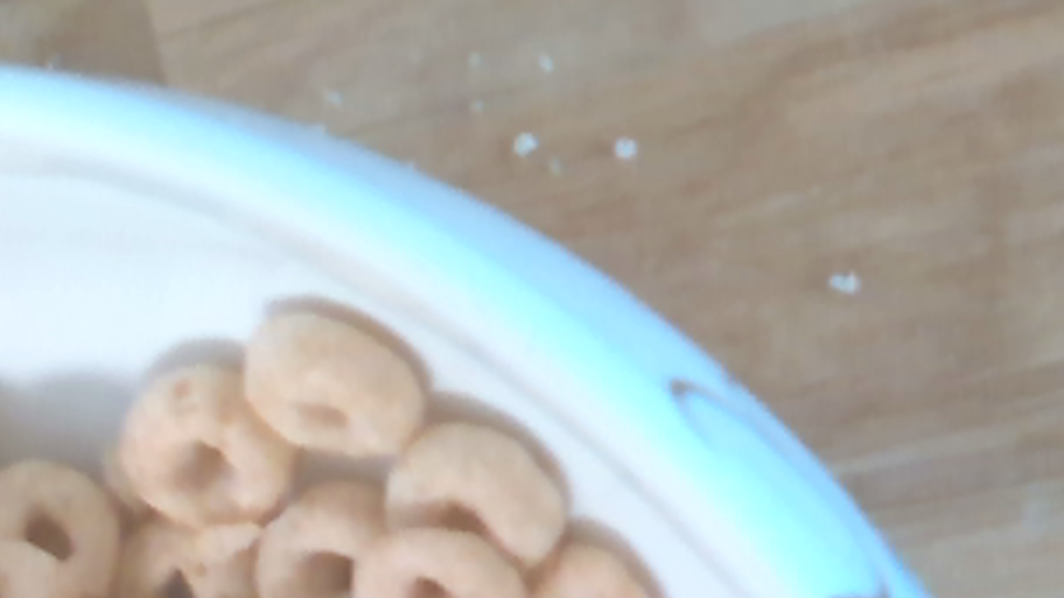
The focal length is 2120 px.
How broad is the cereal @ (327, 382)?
1.4 centimetres
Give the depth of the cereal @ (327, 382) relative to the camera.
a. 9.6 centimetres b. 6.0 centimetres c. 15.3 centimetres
c. 15.3 centimetres
